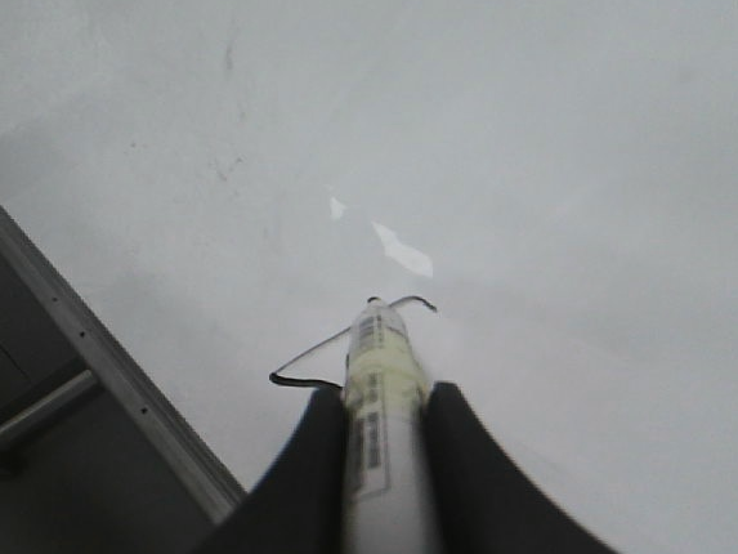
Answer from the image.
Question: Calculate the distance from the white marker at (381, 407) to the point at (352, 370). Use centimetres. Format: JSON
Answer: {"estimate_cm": 1.6}

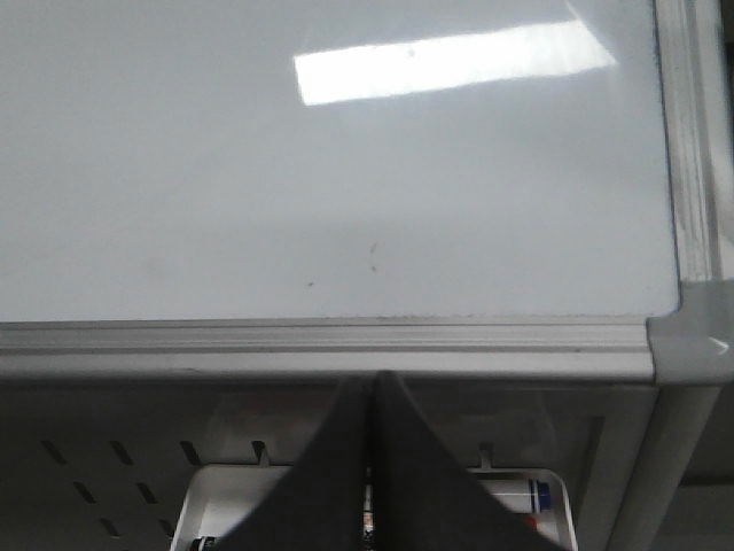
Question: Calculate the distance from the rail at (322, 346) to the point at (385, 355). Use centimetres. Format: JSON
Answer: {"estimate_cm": 2.3}

